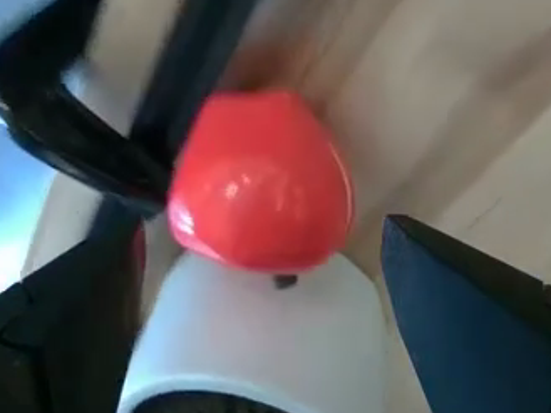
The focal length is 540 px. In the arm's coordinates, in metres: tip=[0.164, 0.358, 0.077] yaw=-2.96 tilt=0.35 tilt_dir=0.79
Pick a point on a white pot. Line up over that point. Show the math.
White pot: pixel (247, 355)
Going straight down, the gripper lands at: (332, 76)
Gap right in the image ≈ -0.012 m
Gap up in the image ≈ -0.071 m
Image right, in the arm's axes = (cos(yaw), sin(yaw)) = (cos(-2.96), sin(-2.96)) = (-0.984, -0.181)
Image up, in the arm's axes = (-sin(yaw), cos(yaw)) = (0.181, -0.984)
Move = gap right × image right + gap up × image up = -0.012 × (-0.984, -0.181) + (-0.071) × (0.181, -0.984) = (-0.001, 0.072) m
Goal = tip + move = (0.164, 0.358) + (-0.001, 0.072) = (0.163, 0.430) m
Length of the move = √((-0.001)² + 0.072²) = 0.072 m
Lined up to begin with (within 0.02 m)? 0.072 ≥ 0.02, so no
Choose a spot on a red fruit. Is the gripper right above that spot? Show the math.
Red fruit: pixel (260, 183)
Going straight down, the gripper lands at: (332, 76)
Gap right in the image ≈ -0.013 m
Gap up in the image ≈ -0.015 m
Image right, in the arm's axes = (cos(yaw), sin(yaw)) = (cos(-2.96), sin(-2.96)) = (-0.984, -0.181)
Image up, in the arm's axes = (-sin(yaw), cos(yaw)) = (0.181, -0.984)
Move = gap right × image right + gap up × image up = -0.013 × (-0.984, -0.181) + (-0.015) × (0.181, -0.984) = (0.010, 0.017) m
Goal = tip + move = (0.164, 0.358) + (0.010, 0.017) = (0.174, 0.375) m
Length of the move = √(0.010² + 0.017²) = 0.01972 m
Lined up (within 0.02 m)? 0.01972 < 0.02, so yes
